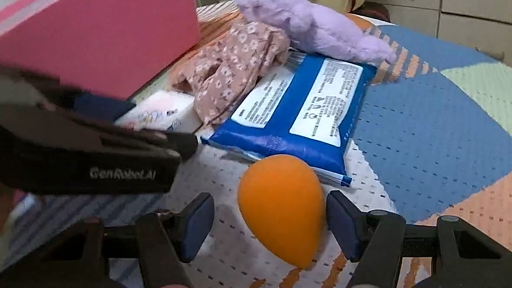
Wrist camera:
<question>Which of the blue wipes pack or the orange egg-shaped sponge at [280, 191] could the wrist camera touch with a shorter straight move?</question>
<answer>the orange egg-shaped sponge</answer>
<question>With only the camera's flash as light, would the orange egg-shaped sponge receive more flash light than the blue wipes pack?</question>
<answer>yes</answer>
